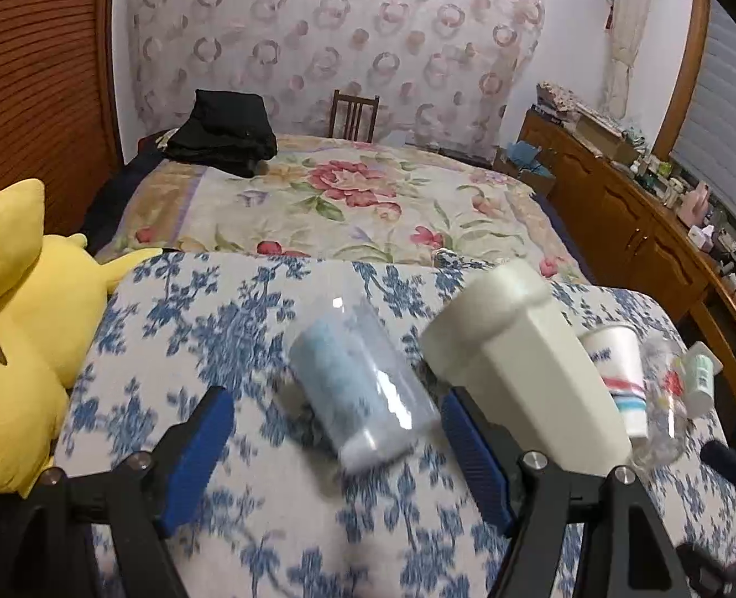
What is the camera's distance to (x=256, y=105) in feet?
3.025

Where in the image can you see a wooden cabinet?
(635,233)

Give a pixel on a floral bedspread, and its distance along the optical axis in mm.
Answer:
(342, 200), 885 mm

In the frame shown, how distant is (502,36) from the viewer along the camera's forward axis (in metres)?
1.379

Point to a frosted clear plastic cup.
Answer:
[364, 383]

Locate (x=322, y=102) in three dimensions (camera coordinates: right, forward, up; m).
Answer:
(-0.228, 1.628, 1.080)

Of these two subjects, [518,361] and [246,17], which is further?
[246,17]

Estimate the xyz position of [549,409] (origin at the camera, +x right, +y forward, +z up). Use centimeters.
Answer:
(9.0, 14.3, -5.3)

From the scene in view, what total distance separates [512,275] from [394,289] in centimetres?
11.9

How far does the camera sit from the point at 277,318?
9.02 inches

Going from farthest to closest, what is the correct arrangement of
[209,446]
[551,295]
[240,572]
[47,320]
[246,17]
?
1. [246,17]
2. [47,320]
3. [551,295]
4. [240,572]
5. [209,446]

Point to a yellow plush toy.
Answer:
(5,338)

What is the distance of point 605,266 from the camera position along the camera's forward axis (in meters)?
1.307

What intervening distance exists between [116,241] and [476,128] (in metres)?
1.942

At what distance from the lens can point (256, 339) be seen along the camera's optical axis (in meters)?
0.213

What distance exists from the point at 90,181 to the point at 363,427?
99.3 cm

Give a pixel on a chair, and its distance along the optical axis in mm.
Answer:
(354, 114), 1704 mm

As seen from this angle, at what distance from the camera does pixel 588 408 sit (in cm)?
13.7

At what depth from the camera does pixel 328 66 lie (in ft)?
4.878

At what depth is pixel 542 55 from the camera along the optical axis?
1.486 m

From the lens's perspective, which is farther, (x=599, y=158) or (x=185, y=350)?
(x=599, y=158)

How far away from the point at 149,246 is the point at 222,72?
140.1 cm
